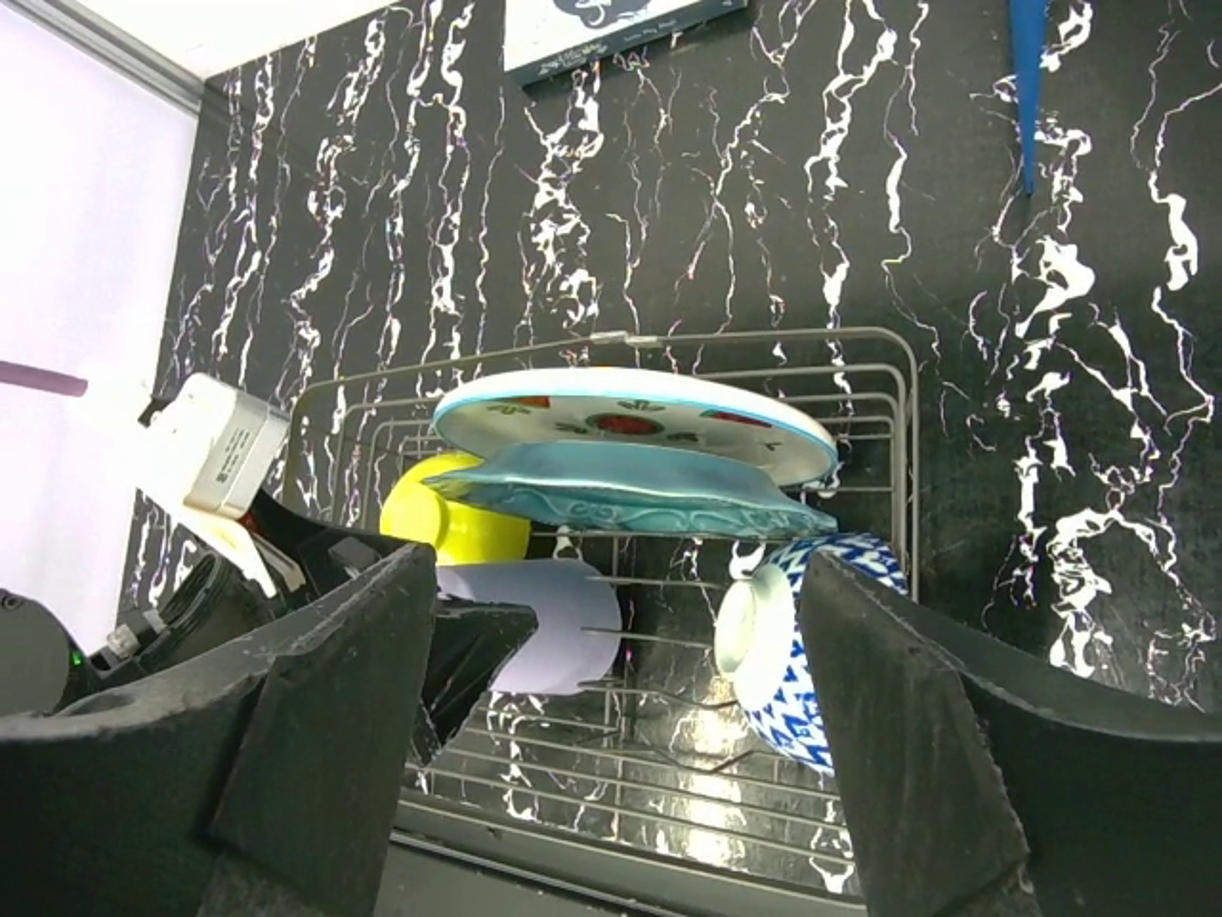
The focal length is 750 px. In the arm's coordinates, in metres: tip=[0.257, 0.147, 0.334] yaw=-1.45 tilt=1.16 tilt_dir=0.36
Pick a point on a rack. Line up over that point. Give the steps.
Rack: at (898, 440)
Where the gripper would land: (885, 612)
Error right in the image ≈ 0.016 m
Error up in the image ≈ 0.098 m
Image right, in the arm's axes = (cos(yaw), sin(yaw)) = (cos(-1.45), sin(-1.45)) = (0.121, -0.993)
Image up, in the arm's axes = (-sin(yaw), cos(yaw)) = (0.993, 0.121)
Move = error right × image right + error up × image up = 0.016 × (0.121, -0.993) + 0.098 × (0.993, 0.121) = (0.099, -0.004) m
Target = tip + move = (0.257, 0.147) + (0.099, -0.004) = (0.356, 0.143) m
Distance to move = √(0.099² + (-0.004)²) = 0.099 m
Already lined up (within 0.02 m)? 0.099 ≥ 0.02, so no
